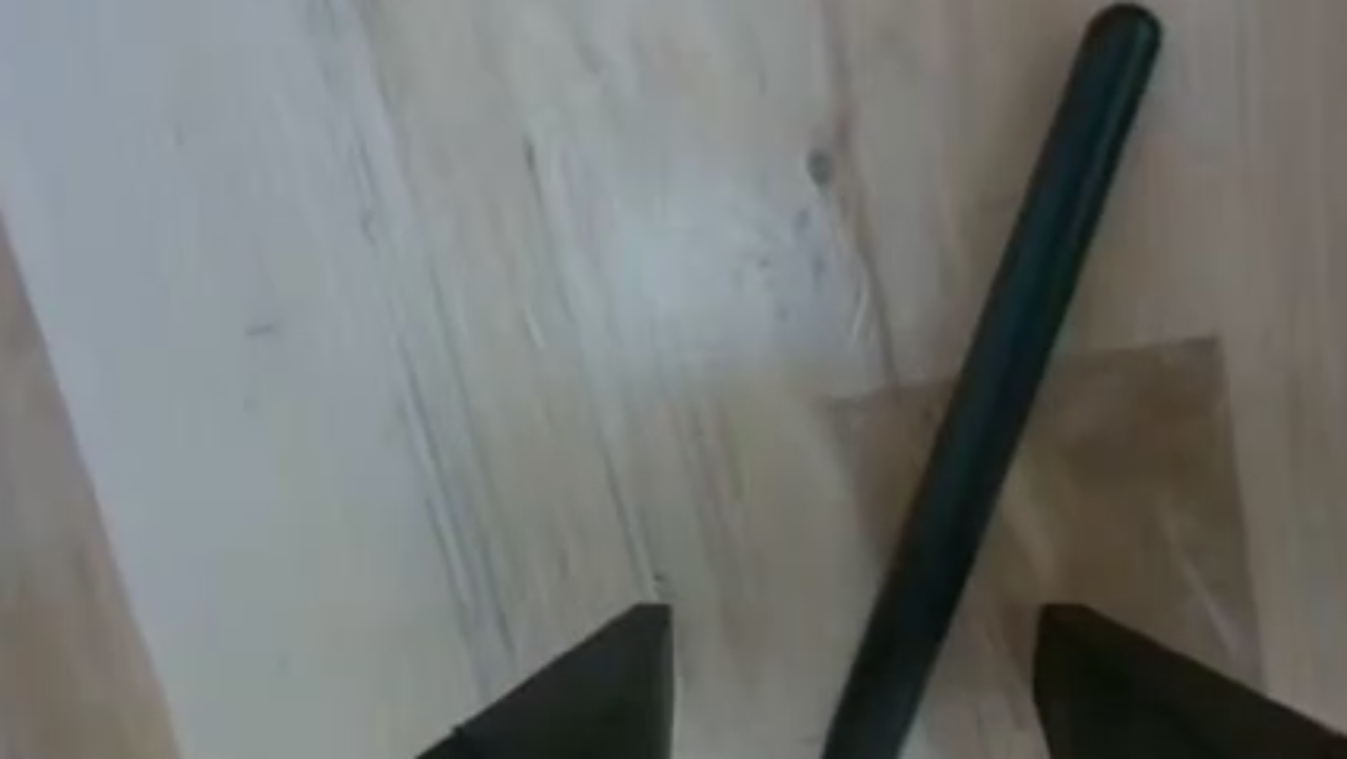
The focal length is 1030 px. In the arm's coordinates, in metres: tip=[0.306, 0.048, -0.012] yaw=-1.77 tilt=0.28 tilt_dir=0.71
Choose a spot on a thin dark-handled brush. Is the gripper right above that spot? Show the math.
Thin dark-handled brush: at (981, 412)
Spot straight below the gripper: (877, 650)
Error right in the picture ~ 0.010 m
Error up in the picture ~ 0.026 m
Picture right, in the arm's axes = (cos(yaw), sin(yaw)) = (cos(-1.77), sin(-1.77)) = (-0.198, -0.980)
Picture up, in the arm's axes = (-sin(yaw), cos(yaw)) = (0.980, -0.198)
Move = error right * picture right + error up * picture up = 0.010 * (-0.198, -0.980) + 0.026 * (0.980, -0.198) = (0.024, -0.015) m
Goal = tip + move = (0.306, 0.048) + (0.024, -0.015) = (0.330, 0.033) m
Length of the move = sqrt(0.024**2 + (-0.015)**2) = 0.028 m
Lined up (within 0.02 m)? 0.028 >= 0.02, so no
